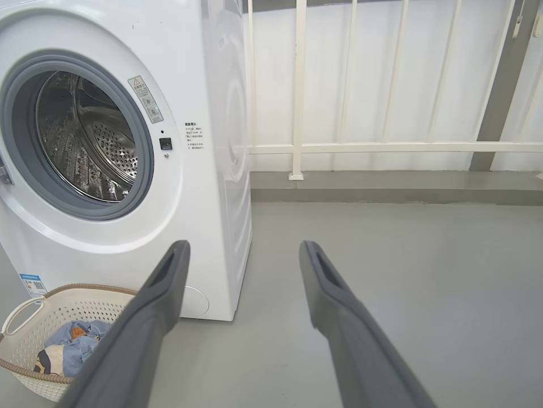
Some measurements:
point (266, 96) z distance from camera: 1.295 metres
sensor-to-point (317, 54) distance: 1.216 metres
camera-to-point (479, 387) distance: 0.569 metres
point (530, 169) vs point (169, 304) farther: point (530, 169)
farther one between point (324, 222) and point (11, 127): point (324, 222)
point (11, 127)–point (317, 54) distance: 1.120 metres
